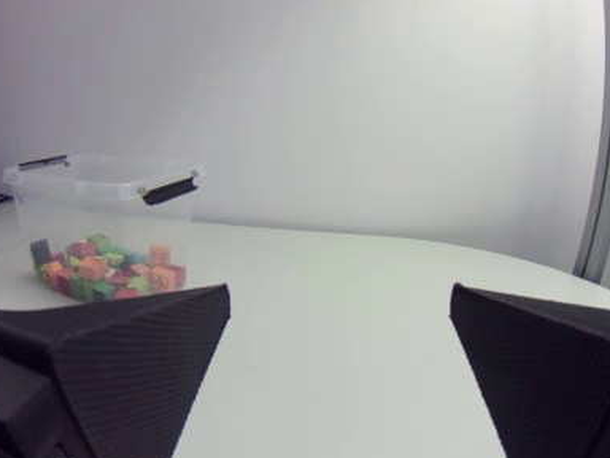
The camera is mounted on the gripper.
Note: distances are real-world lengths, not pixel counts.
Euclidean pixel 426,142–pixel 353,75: 0.219 m
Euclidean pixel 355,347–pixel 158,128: 0.666 m
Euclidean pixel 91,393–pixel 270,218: 0.778 m
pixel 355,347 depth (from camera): 0.401 m
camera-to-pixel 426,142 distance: 0.752 m
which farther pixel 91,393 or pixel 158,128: Pixel 158,128
